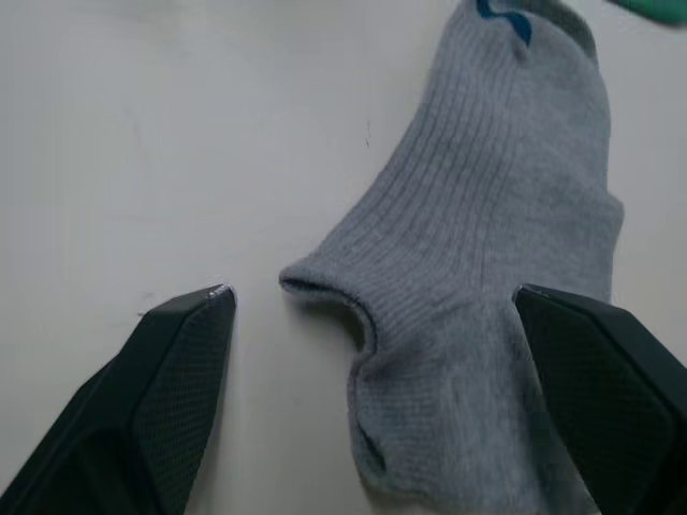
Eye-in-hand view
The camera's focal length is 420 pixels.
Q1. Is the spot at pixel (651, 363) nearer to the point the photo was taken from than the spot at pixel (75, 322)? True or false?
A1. true

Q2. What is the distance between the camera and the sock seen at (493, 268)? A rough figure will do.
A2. 117 millimetres

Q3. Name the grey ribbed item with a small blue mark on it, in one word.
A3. Sock

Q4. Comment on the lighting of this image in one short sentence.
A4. The lighting is dim and soft, with muted shadows.

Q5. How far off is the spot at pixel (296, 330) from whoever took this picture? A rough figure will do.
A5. 100 millimetres

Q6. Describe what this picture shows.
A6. A grey ribbed sock with a blue mark lies on a pale surface between two dark gripper fingers, with a bit of something green at the top right corner.

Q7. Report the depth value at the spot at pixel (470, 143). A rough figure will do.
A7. 129 millimetres

